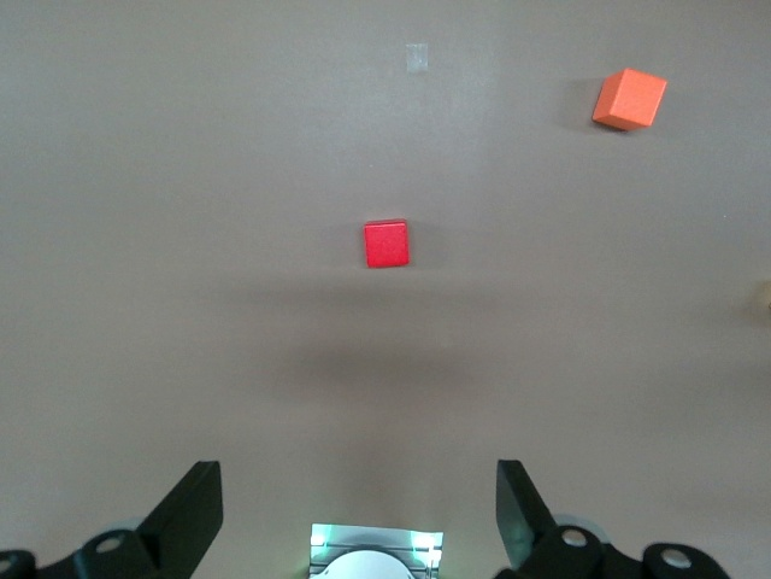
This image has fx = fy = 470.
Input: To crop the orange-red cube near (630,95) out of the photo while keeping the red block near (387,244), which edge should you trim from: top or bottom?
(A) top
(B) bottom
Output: (A)
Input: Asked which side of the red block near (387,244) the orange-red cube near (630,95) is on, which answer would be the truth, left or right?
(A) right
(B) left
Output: (A)
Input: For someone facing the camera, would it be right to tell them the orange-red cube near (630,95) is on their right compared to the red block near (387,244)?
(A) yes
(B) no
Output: (B)
